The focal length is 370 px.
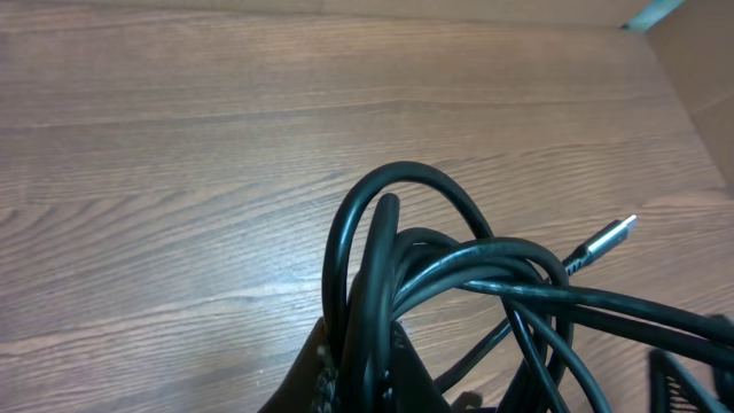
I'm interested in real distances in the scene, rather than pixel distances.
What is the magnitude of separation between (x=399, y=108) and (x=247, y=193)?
249mm

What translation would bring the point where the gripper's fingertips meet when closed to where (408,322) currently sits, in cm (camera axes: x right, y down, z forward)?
(4.8, 10.2, 34.1)

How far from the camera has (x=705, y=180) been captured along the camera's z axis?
27.86 inches

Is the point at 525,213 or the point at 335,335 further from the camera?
the point at 525,213

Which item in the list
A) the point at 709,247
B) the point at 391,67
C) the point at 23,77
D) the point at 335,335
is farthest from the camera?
the point at 709,247

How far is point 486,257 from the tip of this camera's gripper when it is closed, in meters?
0.039

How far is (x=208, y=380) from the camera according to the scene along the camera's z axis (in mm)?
357

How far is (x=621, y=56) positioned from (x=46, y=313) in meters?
1.004

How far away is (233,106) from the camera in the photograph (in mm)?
460

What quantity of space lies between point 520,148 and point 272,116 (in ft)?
1.241

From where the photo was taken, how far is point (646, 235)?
607 mm

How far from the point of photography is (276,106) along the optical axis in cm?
47.9

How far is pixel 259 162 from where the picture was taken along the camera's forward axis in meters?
0.446

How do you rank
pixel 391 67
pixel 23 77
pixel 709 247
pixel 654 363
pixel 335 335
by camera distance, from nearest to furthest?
pixel 335 335
pixel 654 363
pixel 23 77
pixel 391 67
pixel 709 247

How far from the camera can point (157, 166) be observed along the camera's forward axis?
40.8 cm

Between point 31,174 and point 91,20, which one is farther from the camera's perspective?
point 91,20

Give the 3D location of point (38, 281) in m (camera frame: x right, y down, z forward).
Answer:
(-0.306, 0.069, 0.342)

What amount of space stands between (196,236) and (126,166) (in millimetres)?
108

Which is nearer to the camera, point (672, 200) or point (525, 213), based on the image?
point (525, 213)

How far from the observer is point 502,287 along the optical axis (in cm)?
10.8

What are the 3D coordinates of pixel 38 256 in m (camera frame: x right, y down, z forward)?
(-0.312, 0.046, 0.348)

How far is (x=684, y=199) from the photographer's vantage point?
66.9 centimetres

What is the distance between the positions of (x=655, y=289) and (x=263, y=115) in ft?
2.089

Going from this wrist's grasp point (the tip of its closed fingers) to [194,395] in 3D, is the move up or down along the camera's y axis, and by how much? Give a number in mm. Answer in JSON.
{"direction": "down", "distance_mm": 144}

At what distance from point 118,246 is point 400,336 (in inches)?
15.24

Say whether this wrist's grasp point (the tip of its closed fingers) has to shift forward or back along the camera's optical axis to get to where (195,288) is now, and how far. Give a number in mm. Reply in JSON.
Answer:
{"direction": "forward", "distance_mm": 285}

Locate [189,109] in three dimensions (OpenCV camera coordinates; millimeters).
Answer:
(-213, -116, 441)
